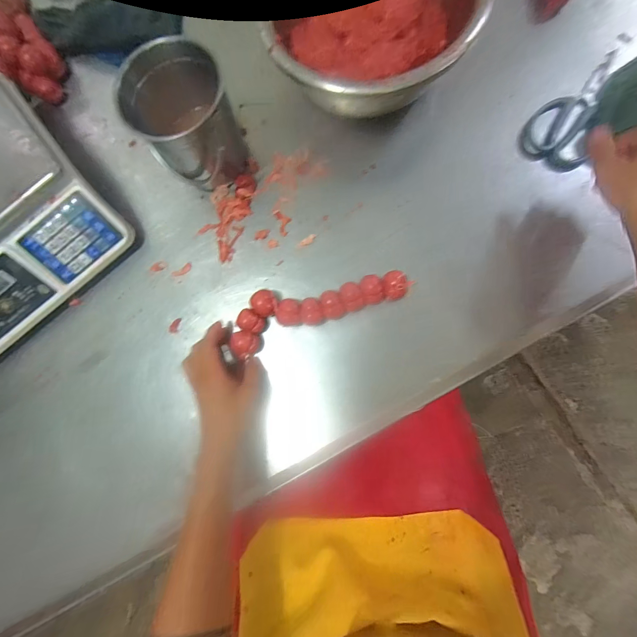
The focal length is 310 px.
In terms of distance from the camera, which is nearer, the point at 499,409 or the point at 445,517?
the point at 445,517

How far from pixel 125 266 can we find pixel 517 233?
1.909 ft

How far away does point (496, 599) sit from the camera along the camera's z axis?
336 millimetres

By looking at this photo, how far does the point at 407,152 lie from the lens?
1.504 feet

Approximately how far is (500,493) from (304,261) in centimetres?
118.7

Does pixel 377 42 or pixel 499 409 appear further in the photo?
pixel 499 409

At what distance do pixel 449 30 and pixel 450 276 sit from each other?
0.35 m

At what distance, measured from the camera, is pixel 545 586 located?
102.7cm

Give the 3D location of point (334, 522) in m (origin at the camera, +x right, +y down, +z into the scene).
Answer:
(0.021, 0.263, 0.397)

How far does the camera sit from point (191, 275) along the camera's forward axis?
470 mm

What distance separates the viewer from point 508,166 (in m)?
0.44

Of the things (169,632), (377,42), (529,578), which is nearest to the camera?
(169,632)

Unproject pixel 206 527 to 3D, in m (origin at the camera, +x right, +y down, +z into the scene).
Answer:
(-0.119, 0.222, 0.327)

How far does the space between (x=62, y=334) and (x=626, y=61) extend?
92.5 centimetres

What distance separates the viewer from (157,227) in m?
0.48

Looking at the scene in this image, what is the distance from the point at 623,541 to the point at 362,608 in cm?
139.1

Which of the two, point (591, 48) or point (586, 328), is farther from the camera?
point (586, 328)

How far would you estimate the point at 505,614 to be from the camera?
330mm

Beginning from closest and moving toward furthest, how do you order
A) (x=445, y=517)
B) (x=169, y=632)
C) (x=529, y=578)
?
(x=169, y=632), (x=445, y=517), (x=529, y=578)

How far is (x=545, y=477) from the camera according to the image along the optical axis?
1.10m

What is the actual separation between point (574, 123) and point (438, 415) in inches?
17.88

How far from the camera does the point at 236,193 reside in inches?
18.76

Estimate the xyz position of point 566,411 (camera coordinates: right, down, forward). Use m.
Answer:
(0.914, 0.343, 1.138)
